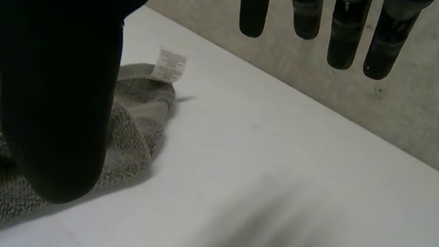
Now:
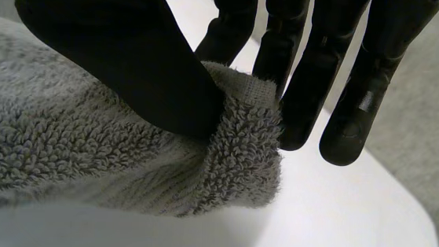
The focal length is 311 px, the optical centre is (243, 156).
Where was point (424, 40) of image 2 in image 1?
out of view
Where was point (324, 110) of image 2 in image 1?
[436, 171]
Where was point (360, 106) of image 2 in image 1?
moved
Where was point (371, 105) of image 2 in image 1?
moved
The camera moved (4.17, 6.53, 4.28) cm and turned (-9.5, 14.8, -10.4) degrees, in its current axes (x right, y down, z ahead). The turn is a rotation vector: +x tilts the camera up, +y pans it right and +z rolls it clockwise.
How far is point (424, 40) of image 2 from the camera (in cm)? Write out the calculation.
In image 1: out of view, so can't triangulate
Depth by eye ≈ 49.5 cm
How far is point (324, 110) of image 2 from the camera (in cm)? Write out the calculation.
In image 1: (436, 171)
Lens distortion: small
Without the rotation = (436, 171) rotated by (9.5, -14.8, 10.4) degrees = (338, 145)
Disparity in y = 145 − 110 = 35 px
Pixels from centre = 145 − 156 = -11 px
Depth = (focal length × move down − pixels from centre × move ahead) / disparity = (311 × 6.53 − (-11) × 4.28) / 35 = (2030.83 − (-47.08)) / 35 = 2077.91 / 35 = 59.4 cm
